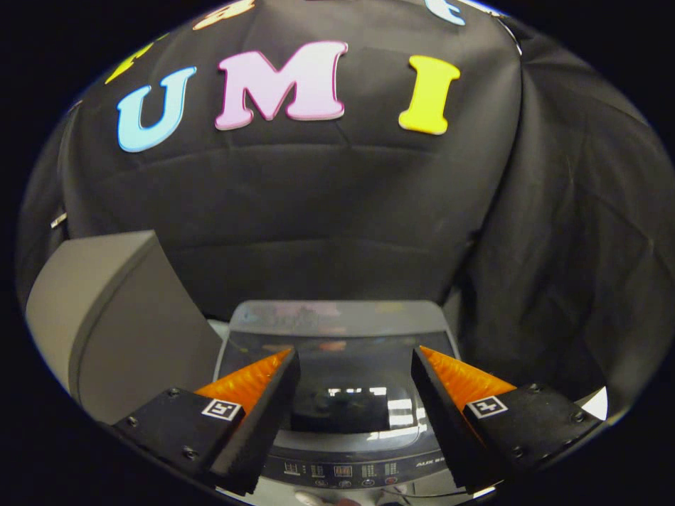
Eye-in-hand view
1. Is the washing machine @ column 337, row 315 nearer the camera than the black cloth wall @ column 337, row 208, or is it the reverse?
A) the black cloth wall
B) the washing machine
B
2. Say how much deeper point column 413, row 272 sits than point column 534, row 365.
A) 2943 mm
B) 1551 mm
C) 817 mm
D) 431 mm
D
3. Tell me the distance from the viewpoint to point column 435, row 129.
A) 259 mm
B) 543 mm
B
4. What's the difference between how far point column 245, row 254 is and how far point column 452, row 106 is from the camera?
A) 287 mm
B) 96 mm
C) 166 mm
A
5. More than 1100 mm between the camera and point column 488, row 259?
A) Yes
B) No
B
6. From this vantage point, how far off is point column 173, row 158?
A) 1186 mm
B) 524 mm
C) 788 mm
B
